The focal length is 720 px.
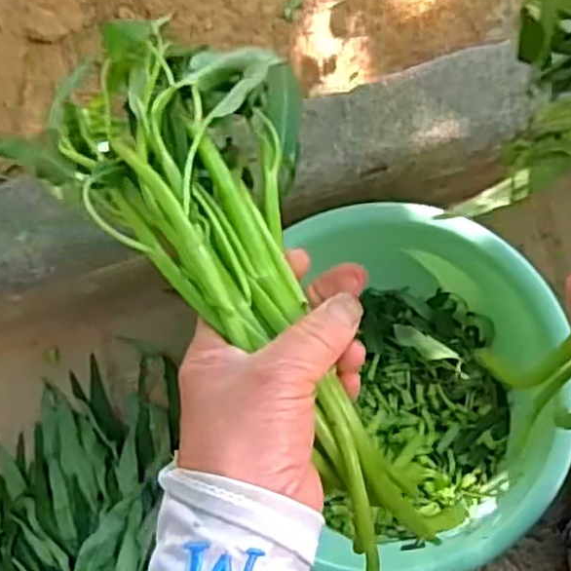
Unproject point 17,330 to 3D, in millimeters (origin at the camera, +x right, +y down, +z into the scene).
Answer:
(-288, 58, 810)

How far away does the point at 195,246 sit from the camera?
31.0cm

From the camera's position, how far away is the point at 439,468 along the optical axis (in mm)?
668

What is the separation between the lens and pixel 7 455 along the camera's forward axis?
78.8 cm

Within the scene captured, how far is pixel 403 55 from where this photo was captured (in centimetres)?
76.7

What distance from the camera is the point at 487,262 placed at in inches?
25.76

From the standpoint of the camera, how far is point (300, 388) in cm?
27.7

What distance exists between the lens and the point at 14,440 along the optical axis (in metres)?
0.793

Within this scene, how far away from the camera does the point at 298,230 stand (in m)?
0.695

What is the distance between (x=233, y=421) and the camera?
265mm
